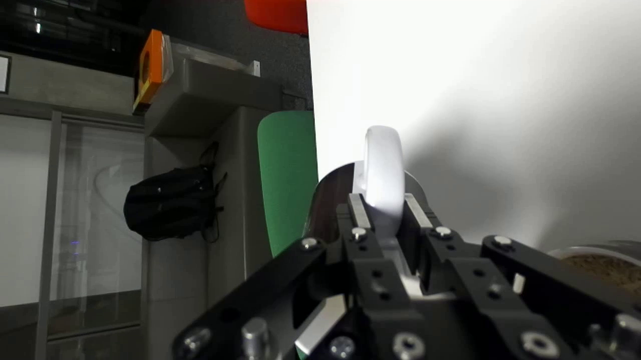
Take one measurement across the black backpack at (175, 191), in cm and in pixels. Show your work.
Actual size ≈ 47.0 cm
Endpoints: (129, 190), (218, 192)
Size in the image = sqrt((218 - 129)^2 + (192 - 190)^2) = 89 px
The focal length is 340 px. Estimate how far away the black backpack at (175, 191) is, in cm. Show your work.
Distance from the camera = focal length * actual size / size in the image = 340 * 47.0 / 89 = 179.6 cm
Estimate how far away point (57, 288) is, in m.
2.000
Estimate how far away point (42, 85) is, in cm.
198.9
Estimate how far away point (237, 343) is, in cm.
8.5
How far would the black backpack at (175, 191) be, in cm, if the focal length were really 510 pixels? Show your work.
Distance from the camera = focal length * actual size / size in the image = 510 * 47.0 / 89 = 269.3 cm
